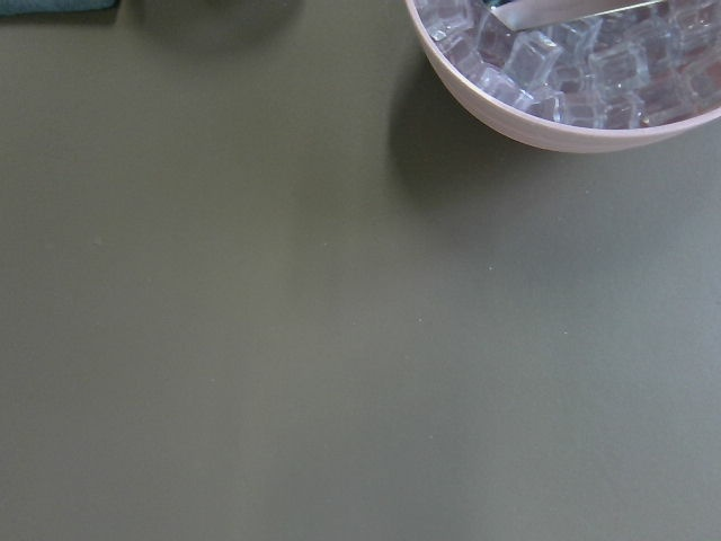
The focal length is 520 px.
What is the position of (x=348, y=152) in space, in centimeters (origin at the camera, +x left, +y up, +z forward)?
(0.9, 7.7, 34.6)

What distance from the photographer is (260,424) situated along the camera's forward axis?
1.066 feet

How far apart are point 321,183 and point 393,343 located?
115 mm

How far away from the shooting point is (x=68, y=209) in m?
0.36

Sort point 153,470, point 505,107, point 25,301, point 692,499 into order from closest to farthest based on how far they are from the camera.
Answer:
point 505,107 → point 692,499 → point 153,470 → point 25,301

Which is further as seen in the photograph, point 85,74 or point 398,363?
point 85,74

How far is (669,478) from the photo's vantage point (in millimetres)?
293

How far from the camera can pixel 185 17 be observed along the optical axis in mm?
375

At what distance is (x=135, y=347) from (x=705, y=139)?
38.4cm

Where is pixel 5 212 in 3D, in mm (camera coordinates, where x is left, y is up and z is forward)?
(253, 40, 368)

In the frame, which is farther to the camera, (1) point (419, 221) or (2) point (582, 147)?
(1) point (419, 221)

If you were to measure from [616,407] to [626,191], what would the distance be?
0.13 metres

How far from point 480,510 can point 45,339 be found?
11.81 inches

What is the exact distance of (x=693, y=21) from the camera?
280 millimetres

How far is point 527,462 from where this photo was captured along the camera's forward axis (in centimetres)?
30.3

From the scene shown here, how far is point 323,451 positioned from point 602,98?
259 millimetres

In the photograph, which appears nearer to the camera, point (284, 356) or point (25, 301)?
point (284, 356)

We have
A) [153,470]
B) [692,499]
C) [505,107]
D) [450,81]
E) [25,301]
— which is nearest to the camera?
[505,107]

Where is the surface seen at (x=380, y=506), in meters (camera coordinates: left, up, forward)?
(-0.011, -0.141, 0.309)

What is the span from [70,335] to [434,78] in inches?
11.71

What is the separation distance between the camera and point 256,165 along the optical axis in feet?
1.15

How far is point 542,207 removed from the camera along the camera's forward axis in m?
0.33

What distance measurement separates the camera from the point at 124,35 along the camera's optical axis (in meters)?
0.38
